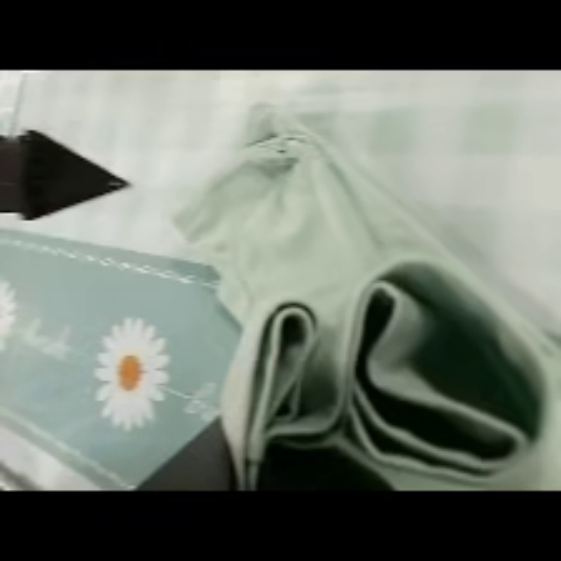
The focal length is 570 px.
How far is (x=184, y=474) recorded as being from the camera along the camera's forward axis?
0.456 ft

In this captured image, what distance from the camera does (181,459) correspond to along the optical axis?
0.489 ft

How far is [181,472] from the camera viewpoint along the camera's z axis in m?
0.142

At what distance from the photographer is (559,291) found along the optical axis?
1.191ft
